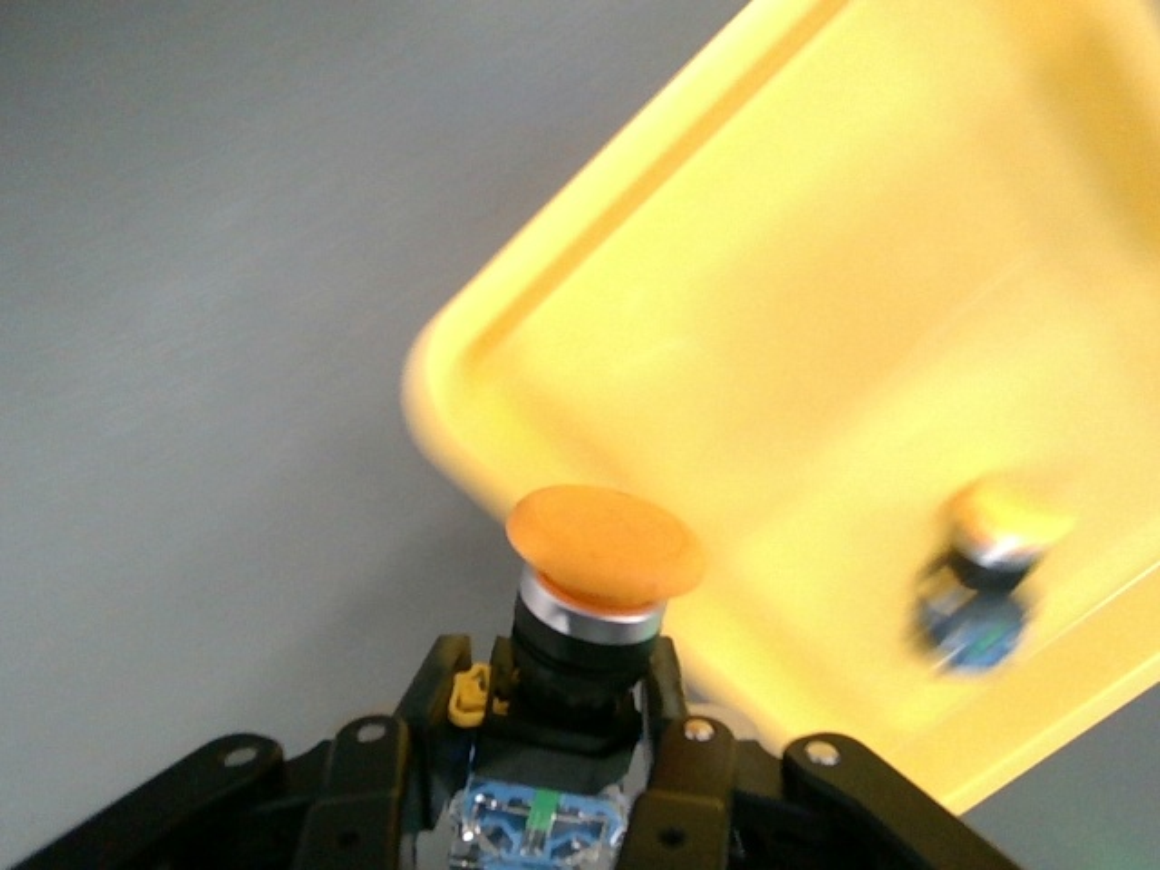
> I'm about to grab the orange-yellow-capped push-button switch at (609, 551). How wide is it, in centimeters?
around 3.9 cm
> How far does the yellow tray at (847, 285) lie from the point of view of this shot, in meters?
around 0.268 m
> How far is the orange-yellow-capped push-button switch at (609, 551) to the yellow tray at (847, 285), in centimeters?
around 18.4 cm
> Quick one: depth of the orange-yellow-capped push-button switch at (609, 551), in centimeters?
around 13.3 cm
